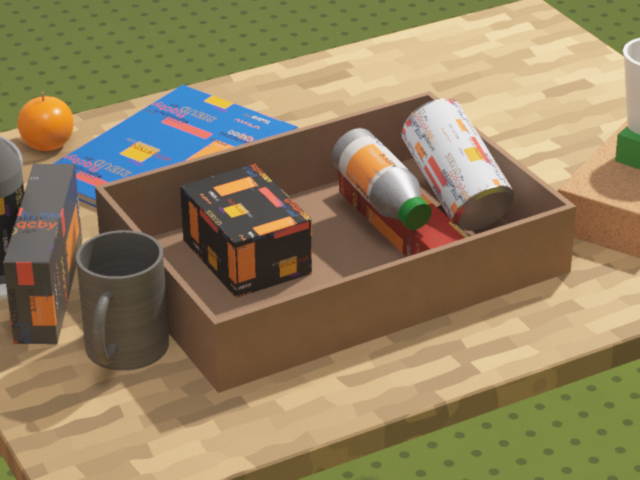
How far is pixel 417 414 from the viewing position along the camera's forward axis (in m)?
1.604

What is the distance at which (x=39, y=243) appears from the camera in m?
1.665

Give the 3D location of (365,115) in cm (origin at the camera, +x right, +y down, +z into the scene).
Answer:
(4.7, -12.8, 189.4)

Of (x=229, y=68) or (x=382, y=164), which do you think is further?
(x=229, y=68)

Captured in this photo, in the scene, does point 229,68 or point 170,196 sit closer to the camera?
point 170,196

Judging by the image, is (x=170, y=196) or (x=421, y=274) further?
(x=170, y=196)

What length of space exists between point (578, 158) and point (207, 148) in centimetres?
39.4

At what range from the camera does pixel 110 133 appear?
199.1cm

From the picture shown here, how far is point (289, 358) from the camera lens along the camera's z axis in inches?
64.97

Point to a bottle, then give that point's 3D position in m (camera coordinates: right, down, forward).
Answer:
[381,178], at (0.059, -0.059, 1.767)

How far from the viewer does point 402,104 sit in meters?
1.912

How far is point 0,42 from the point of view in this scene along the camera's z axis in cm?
388.7

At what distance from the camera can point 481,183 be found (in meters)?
1.758

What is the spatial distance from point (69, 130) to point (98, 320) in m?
0.425

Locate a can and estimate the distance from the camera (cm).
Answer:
(457, 164), 177.3 cm

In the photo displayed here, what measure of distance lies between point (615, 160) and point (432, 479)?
0.967m

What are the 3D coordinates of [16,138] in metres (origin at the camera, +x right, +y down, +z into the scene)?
(-0.330, -0.110, 2.004)

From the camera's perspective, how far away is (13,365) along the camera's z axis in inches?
65.51

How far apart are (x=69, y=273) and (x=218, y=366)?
0.220 metres
